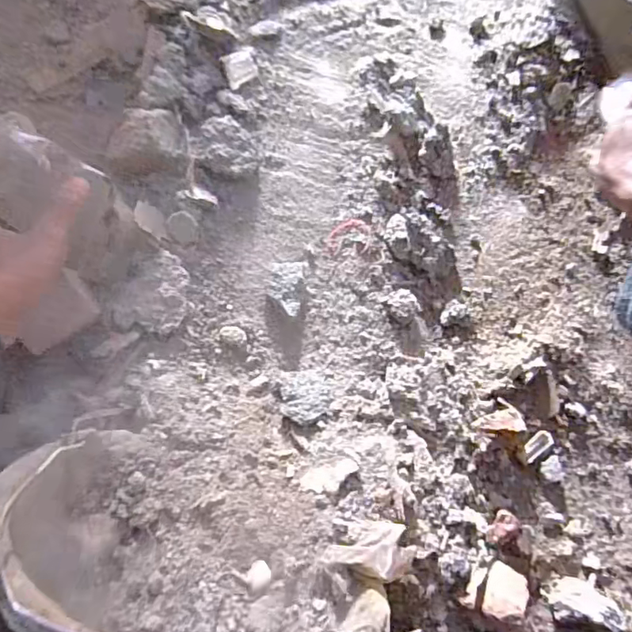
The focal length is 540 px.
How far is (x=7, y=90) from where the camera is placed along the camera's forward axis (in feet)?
1.80

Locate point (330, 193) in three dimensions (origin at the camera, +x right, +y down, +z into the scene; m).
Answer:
(0.014, -0.120, 0.526)

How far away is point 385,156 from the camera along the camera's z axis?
0.52 metres

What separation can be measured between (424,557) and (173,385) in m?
0.24

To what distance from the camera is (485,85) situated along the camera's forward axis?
549 mm

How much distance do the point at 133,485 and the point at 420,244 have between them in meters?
0.31

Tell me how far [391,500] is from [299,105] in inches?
15.44

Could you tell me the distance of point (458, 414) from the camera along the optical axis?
1.509ft

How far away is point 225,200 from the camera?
518mm

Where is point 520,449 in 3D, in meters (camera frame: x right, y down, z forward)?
(0.175, 0.114, 0.458)

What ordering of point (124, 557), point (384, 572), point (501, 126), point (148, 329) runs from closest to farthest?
point (384, 572) < point (124, 557) < point (148, 329) < point (501, 126)

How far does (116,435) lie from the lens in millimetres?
398

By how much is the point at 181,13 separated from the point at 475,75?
307 mm

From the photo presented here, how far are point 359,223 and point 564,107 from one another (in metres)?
0.24

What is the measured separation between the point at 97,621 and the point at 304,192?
390 mm

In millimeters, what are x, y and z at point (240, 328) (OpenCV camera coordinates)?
(-68, 11, 481)

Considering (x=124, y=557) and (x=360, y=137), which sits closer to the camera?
(x=124, y=557)

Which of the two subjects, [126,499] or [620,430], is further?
[620,430]

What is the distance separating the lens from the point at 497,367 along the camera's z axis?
47.2 centimetres

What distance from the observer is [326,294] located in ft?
1.64

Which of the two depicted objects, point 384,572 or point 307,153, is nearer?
point 384,572

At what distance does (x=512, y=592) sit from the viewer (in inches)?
15.91

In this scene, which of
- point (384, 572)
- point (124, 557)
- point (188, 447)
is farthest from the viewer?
point (188, 447)
